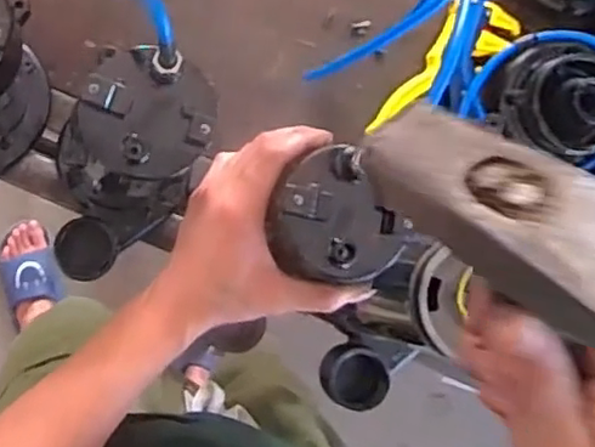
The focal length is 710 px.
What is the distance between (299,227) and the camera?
453 mm

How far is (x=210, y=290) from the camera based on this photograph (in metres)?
0.475

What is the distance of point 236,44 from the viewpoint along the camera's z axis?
678 millimetres

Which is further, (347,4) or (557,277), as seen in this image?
(347,4)

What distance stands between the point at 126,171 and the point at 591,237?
28.7cm

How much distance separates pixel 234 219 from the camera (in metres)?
0.458

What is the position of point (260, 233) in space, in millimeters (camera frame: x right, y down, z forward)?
(-26, 6, 461)

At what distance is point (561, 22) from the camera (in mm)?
737

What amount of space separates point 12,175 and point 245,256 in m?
0.282

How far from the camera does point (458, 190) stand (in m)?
0.231

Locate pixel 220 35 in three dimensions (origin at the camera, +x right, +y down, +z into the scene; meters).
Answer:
(-0.074, -0.181, 0.672)

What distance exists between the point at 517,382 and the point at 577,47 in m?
0.548

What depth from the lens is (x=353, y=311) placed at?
0.679 m

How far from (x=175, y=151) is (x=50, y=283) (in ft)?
3.201

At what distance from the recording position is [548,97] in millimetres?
723

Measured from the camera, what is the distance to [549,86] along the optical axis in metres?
0.726

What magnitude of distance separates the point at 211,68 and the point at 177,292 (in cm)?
27.4

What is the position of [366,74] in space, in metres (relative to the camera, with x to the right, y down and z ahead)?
(0.062, -0.145, 0.708)

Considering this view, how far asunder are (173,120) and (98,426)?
197mm
